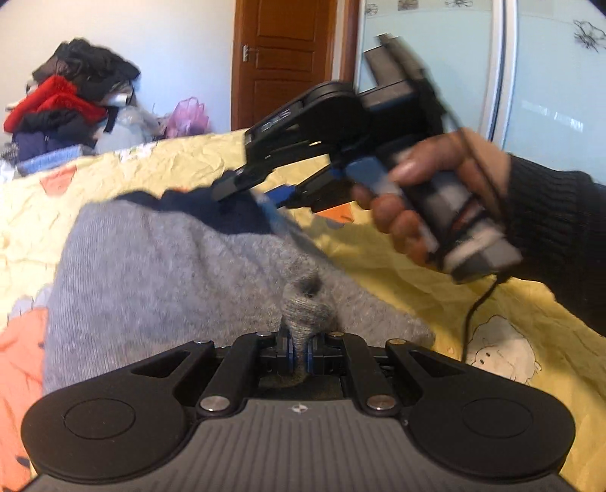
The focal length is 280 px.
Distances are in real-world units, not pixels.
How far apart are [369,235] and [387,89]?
0.178 meters

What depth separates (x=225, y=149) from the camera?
54.4cm

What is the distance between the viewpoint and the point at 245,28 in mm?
1754

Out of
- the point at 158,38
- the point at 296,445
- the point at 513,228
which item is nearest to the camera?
the point at 296,445

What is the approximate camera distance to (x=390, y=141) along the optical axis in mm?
161

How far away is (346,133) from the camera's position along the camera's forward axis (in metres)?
0.151

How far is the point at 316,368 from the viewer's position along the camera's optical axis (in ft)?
0.326

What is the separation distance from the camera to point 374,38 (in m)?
1.010

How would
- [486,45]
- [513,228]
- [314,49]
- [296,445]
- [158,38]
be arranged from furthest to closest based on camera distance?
1. [314,49]
2. [158,38]
3. [486,45]
4. [513,228]
5. [296,445]

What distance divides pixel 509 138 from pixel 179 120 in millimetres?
1934

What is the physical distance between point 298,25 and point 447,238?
2671 mm

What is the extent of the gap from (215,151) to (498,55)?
81.7 cm

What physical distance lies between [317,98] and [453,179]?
9.1 cm

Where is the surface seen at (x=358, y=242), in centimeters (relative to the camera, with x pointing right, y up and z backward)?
(6.0, 1.3, -28.4)

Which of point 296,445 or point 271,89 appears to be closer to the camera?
point 296,445

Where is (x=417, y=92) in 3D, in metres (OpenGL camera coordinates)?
(0.065, 0.089, -0.128)

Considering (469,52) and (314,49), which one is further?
(314,49)

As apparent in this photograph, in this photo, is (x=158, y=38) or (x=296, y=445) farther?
(x=158, y=38)

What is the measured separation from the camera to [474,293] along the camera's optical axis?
0.740ft

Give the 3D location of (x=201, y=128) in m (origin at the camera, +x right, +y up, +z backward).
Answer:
(-0.727, 0.938, -1.882)

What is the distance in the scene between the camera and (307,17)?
188.1 cm

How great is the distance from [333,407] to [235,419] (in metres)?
0.023

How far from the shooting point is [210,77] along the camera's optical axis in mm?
1919
